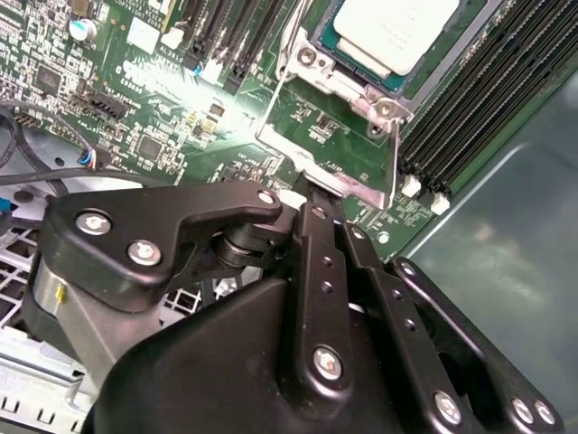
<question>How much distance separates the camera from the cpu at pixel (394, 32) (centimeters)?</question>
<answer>15.8 cm</answer>
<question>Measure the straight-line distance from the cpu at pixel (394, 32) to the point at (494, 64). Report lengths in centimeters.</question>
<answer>5.3 cm</answer>
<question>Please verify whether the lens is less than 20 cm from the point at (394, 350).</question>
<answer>yes</answer>
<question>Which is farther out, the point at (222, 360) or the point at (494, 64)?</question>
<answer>the point at (494, 64)</answer>
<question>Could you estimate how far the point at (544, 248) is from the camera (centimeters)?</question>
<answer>19.3 cm</answer>
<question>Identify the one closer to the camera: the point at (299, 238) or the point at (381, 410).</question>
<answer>the point at (381, 410)</answer>
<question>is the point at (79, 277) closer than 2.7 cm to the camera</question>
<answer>no</answer>
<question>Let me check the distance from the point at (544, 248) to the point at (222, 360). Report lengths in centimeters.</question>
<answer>20.0 cm</answer>
